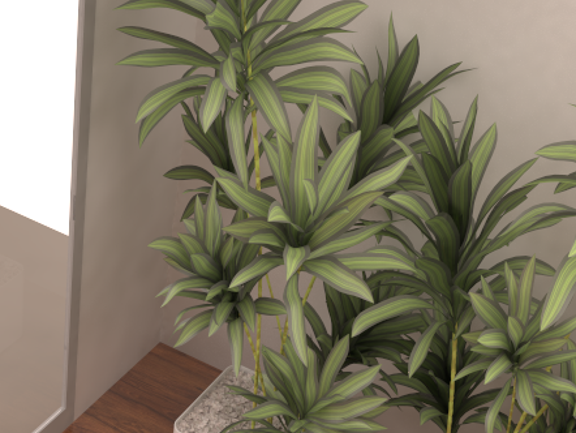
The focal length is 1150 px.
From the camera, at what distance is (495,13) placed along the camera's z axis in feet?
11.0

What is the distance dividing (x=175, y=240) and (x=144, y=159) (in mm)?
699

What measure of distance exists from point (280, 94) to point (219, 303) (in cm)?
62

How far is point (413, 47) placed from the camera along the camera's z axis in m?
3.33

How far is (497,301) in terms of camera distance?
2.91 meters

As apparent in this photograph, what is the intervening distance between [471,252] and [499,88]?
562 millimetres

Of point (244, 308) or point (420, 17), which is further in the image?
point (420, 17)

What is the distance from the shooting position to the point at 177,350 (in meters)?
4.47

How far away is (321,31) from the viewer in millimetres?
2848

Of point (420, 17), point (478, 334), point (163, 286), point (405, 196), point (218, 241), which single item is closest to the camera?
point (478, 334)

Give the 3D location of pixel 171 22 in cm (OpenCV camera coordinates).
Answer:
(-35, -58, 367)

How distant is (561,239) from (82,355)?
1631 mm

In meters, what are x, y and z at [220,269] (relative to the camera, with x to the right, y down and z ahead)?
(-0.19, 0.15, 3.21)

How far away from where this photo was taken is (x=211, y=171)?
4.04m

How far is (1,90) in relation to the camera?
2.97 m

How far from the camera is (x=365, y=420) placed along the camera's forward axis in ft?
10.8

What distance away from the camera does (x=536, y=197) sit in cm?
351

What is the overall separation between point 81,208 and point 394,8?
1.09 meters

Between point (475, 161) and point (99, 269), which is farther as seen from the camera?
point (99, 269)

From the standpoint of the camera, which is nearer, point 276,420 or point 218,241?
point 218,241

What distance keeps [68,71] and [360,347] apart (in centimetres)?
120

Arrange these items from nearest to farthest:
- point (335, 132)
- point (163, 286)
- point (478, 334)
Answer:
point (478, 334) → point (335, 132) → point (163, 286)

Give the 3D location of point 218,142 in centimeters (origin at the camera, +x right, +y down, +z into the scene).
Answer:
(-19, -20, 331)
